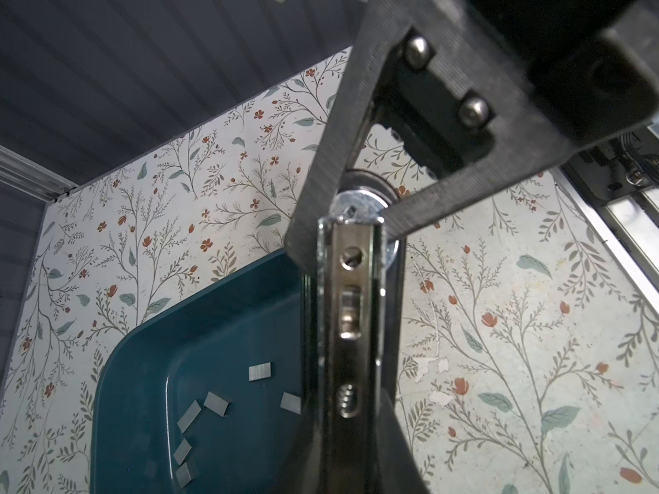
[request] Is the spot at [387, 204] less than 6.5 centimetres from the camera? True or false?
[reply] false
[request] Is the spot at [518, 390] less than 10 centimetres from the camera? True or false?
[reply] false
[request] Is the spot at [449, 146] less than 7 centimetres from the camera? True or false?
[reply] false
